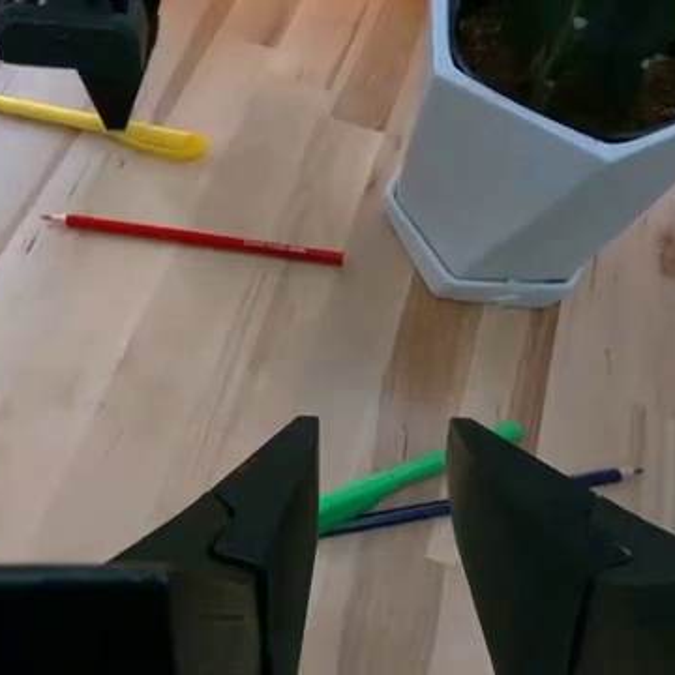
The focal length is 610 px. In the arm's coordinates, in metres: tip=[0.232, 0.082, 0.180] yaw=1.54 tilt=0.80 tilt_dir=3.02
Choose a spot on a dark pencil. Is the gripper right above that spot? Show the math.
Dark pencil: pixel (432, 509)
Where the gripper would land: (326, 564)
Gap right in the image ≈ 0.051 m
Gap up in the image ≈ 0.026 m
Image right, in the arm's axes = (cos(yaw), sin(yaw)) = (cos(1.54), sin(1.54)) = (0.031, 1.000)
Image up, in the arm's axes = (-sin(yaw), cos(yaw)) = (-1.000, 0.031)
Move = gap right × image right + gap up × image up = 0.051 × (0.031, 1.000) + 0.026 × (-1.000, 0.031) = (-0.024, 0.052) m
Target = tip + move = (0.232, 0.082) + (-0.024, 0.052) = (0.208, 0.134) m
Distance to move = √((-0.024)² + 0.052²) = 0.057 m
Lined up (within 0.02 m)? 0.057 ≥ 0.02, so no
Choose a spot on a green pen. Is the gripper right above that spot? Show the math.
Green pen: pixel (353, 499)
Where the gripper would land: (326, 564)
Gap right in the image ≈ 0.011 m
Gap up in the image ≈ 0.028 m
Image right, in the arm's axes = (cos(yaw), sin(yaw)) = (cos(1.54), sin(1.54)) = (0.031, 1.000)
Image up, in the arm's axes = (-sin(yaw), cos(yaw)) = (-1.000, 0.031)
Move = gap right × image right + gap up × image up = 0.011 × (0.031, 1.000) + 0.028 × (-1.000, 0.031) = (-0.028, 0.012) m
Target = tip + move = (0.232, 0.082) + (-0.028, 0.012) = (0.204, 0.094) m
Distance to move = √((-0.028)² + 0.012²) = 0.030 m
Lined up (within 0.02 m)? 0.030 ≥ 0.02, so no
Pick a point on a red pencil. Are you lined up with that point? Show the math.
Red pencil: pixel (77, 222)
Where the gripper would land: (326, 564)
Gap right in the image ≈ -0.143 m
Gap up in the image ≈ 0.181 m
Image right, in the arm's axes = (cos(yaw), sin(yaw)) = (cos(1.54), sin(1.54)) = (0.031, 1.000)
Image up, in the arm's axes = (-sin(yaw), cos(yaw)) = (-1.000, 0.031)
Move = gap right × image right + gap up × image up = -0.143 × (0.031, 1.000) + 0.181 × (-1.000, 0.031) = (-0.185, -0.137) m
Target = tip + move = (0.232, 0.082) + (-0.185, -0.137) = (0.047, -0.055) m
Distance to move = √((-0.185)² + (-0.137)²) = 0.230 m
Lined up (within 0.02 m)? 0.230 ≥ 0.02, so no
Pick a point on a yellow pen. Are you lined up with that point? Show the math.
Yellow pen: pixel (165, 141)
Where the gripper would land: (326, 564)
Gap right in the image ≈ -0.100 m
Gap up in the image ≈ 0.241 m
Image right, in the arm's axes = (cos(yaw), sin(yaw)) = (cos(1.54), sin(1.54)) = (0.031, 1.000)
Image up, in the arm's axes = (-sin(yaw), cos(yaw)) = (-1.000, 0.031)
Move = gap right × image right + gap up × image up = -0.100 × (0.031, 1.000) + 0.241 × (-1.000, 0.031) = (-0.244, -0.093) m
Target = tip + move = (0.232, 0.082) + (-0.244, -0.093) = (-0.012, -0.011) m
Distance to move = √((-0.244)² + (-0.093)²) = 0.261 m
Lined up (within 0.02 m)? 0.261 ≥ 0.02, so no
